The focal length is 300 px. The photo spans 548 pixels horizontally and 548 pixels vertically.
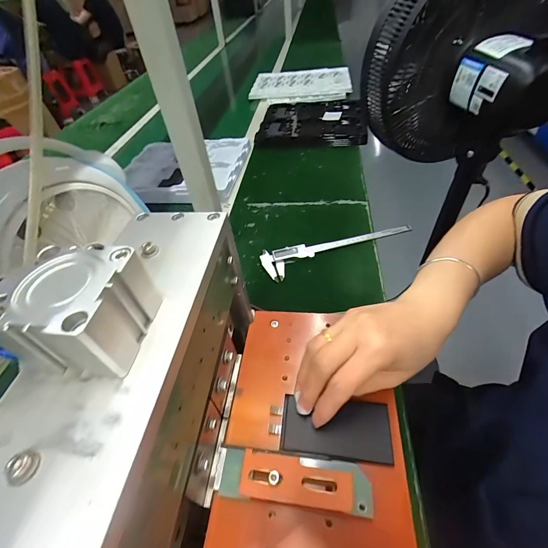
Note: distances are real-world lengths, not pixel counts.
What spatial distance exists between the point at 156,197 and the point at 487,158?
2.214 ft

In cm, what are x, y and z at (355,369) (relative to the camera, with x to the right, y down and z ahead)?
(6.0, 7.1, 22.4)

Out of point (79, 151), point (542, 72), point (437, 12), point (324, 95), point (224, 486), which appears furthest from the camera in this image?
point (324, 95)

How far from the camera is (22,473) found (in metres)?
0.121

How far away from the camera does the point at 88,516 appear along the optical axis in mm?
112

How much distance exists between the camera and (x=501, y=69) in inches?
16.71

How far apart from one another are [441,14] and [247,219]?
1.561 feet

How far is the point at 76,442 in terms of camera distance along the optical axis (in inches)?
5.11

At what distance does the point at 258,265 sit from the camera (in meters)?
0.540

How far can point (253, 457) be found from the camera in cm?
22.7

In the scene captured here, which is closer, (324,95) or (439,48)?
(439,48)

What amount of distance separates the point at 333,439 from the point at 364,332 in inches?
3.70

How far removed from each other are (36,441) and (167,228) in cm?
14.8

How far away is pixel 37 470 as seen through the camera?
0.407ft

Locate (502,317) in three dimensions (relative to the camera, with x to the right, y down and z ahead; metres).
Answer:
(0.316, 0.060, 0.417)

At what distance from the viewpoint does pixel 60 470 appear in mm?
124

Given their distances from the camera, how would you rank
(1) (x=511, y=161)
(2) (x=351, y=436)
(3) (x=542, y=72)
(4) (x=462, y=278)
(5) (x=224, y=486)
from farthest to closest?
(1) (x=511, y=161) > (3) (x=542, y=72) > (4) (x=462, y=278) > (2) (x=351, y=436) > (5) (x=224, y=486)

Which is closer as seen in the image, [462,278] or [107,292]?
[107,292]

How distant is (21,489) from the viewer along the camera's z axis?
120 millimetres

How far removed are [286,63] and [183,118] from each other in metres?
1.957

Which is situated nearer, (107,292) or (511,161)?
(107,292)

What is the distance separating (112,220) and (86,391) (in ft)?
0.981

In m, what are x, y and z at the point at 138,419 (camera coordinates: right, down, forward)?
(-0.062, 0.066, 0.138)
